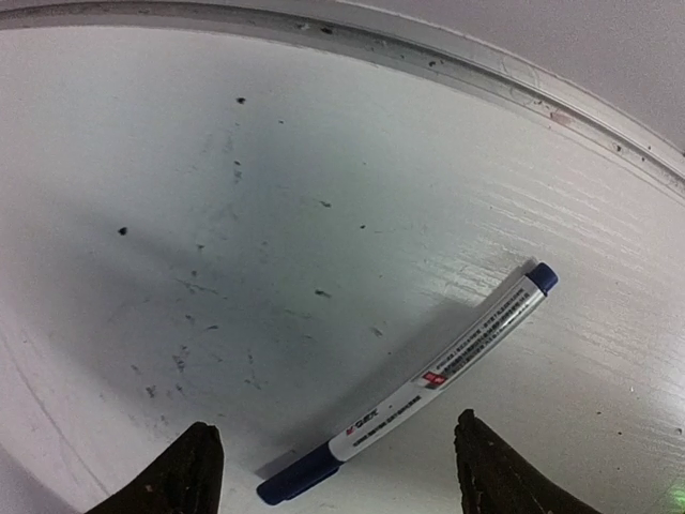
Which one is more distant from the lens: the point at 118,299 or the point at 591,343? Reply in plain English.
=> It's the point at 118,299.
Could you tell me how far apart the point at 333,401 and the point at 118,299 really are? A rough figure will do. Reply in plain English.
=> Roughly 103 mm in a straight line.
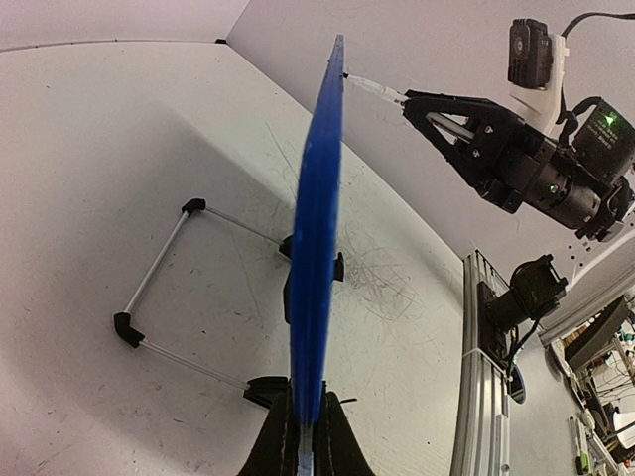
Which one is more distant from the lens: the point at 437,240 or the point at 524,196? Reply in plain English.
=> It's the point at 437,240.
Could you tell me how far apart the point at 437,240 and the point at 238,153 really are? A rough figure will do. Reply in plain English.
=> Roughly 421 mm in a straight line.
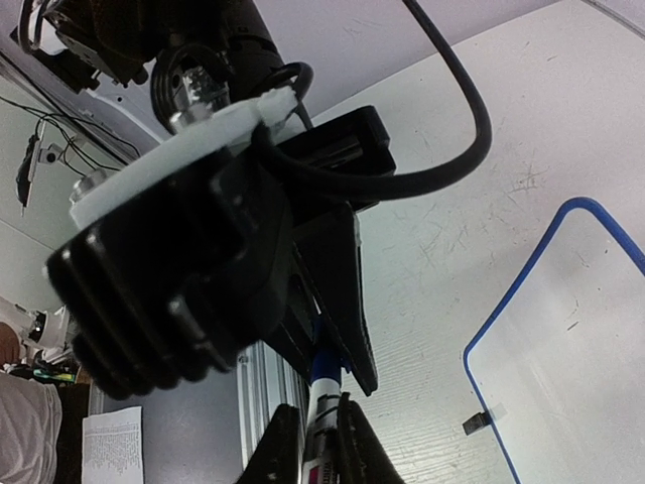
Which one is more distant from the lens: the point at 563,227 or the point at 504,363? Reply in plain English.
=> It's the point at 504,363.
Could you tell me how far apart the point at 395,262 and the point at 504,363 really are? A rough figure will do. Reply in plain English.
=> Roughly 202 mm in a straight line.
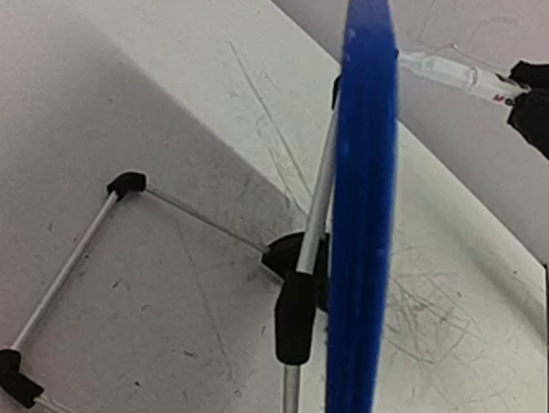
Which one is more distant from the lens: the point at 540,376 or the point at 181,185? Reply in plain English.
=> It's the point at 540,376.
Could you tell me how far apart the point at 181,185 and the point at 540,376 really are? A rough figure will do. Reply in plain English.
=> Roughly 375 mm in a straight line.
